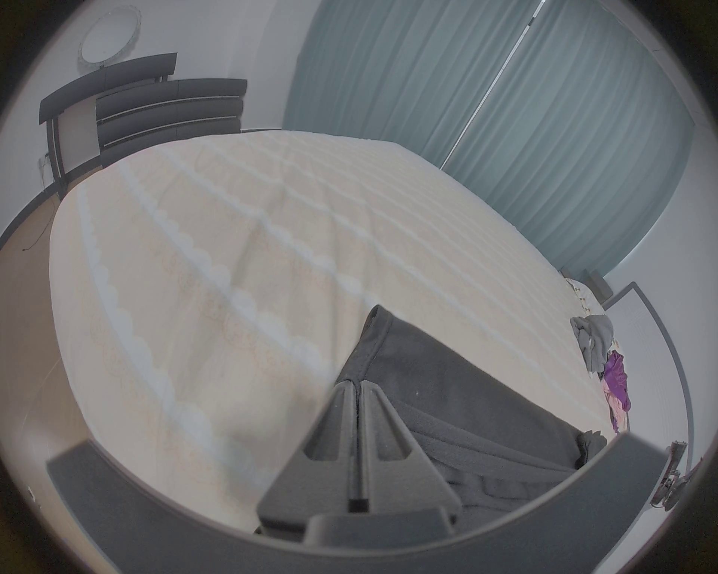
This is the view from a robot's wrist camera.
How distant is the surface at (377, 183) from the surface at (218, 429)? Best guess: 0.438 meters.
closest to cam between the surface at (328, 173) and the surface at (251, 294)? The surface at (251, 294), by the look of it.
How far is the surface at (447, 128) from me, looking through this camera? Approximately 1.046 meters.
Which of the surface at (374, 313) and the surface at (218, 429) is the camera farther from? The surface at (374, 313) lies farther out.
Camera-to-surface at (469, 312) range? Depth: 0.228 meters.
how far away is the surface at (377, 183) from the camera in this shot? The depth is 0.375 meters.
